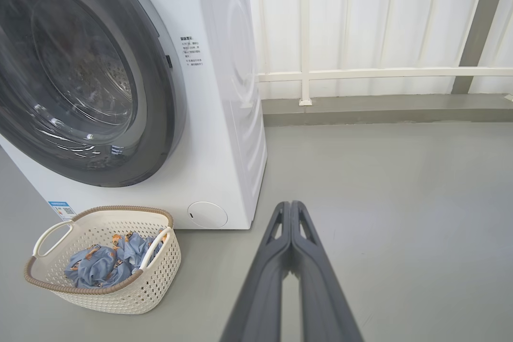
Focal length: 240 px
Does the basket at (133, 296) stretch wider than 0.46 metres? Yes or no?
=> No.
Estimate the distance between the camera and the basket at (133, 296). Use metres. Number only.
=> 0.445
